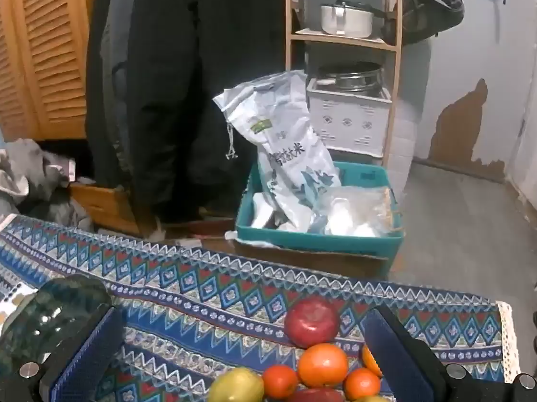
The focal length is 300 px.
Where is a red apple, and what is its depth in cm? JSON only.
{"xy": [311, 321], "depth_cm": 34.9}
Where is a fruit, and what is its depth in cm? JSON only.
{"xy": [234, 398], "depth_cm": 28.2}
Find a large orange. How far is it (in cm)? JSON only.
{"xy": [322, 366], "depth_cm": 31.1}
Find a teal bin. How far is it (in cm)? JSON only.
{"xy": [354, 174], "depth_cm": 72.9}
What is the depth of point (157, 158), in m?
0.664
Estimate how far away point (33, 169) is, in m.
0.803
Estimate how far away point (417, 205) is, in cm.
116.8
